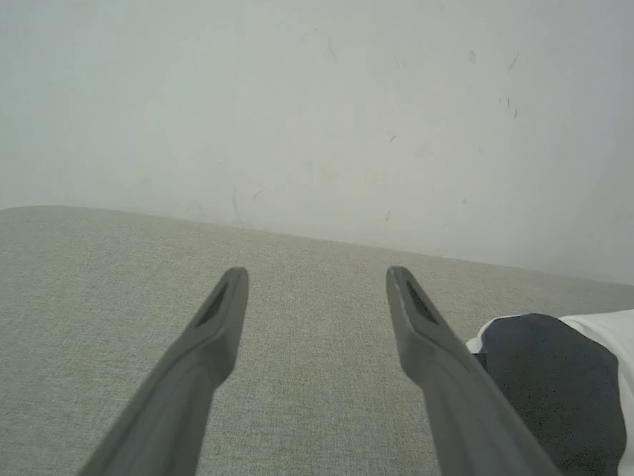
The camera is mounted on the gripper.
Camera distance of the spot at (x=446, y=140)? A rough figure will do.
Approx. 22 inches.
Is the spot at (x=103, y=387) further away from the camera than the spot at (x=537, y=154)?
No.
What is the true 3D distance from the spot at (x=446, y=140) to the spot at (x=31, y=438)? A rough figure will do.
Approx. 22 inches.
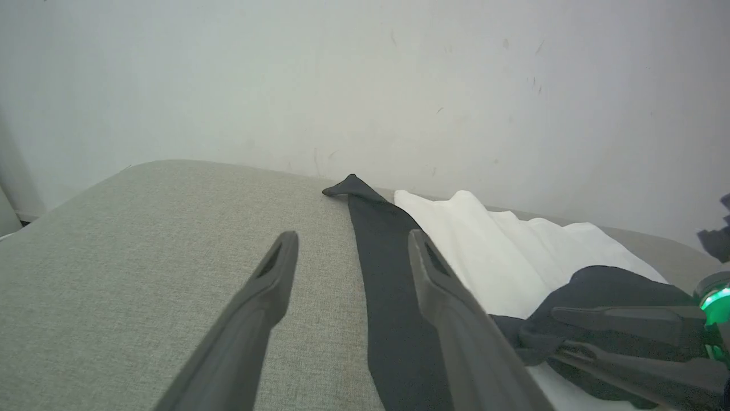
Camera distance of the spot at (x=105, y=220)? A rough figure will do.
Approx. 12 inches.
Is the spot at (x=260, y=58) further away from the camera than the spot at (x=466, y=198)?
Yes.
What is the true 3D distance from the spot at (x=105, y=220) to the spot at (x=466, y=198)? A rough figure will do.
Approx. 18 inches.
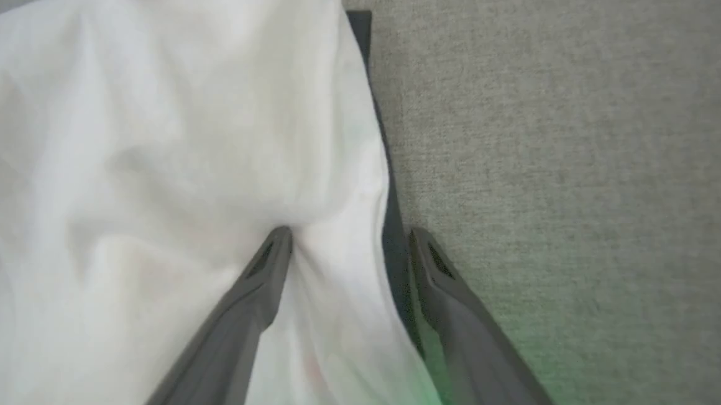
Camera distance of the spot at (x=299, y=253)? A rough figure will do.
Approx. 4 inches.
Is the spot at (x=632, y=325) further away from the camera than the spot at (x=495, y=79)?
No.
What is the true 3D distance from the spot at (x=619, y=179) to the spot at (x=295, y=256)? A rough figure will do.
Approx. 4 inches.
